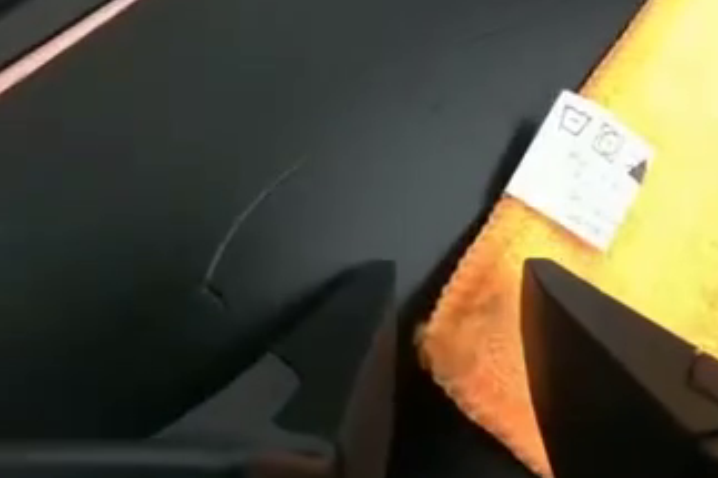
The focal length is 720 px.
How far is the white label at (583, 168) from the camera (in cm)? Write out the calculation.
Physical size ≈ 2.0 cm
Edge pixels: (534, 140), (634, 197)
Apparent size = sqrt((634 - 534)^2 + (197 - 140)^2) = 115 px
Depth = focal length * physical size / apparent size = 720 * 2.0 / 115 = 12.5 cm
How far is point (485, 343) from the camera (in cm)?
11.3
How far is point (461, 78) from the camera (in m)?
0.13
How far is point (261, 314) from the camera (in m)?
0.11
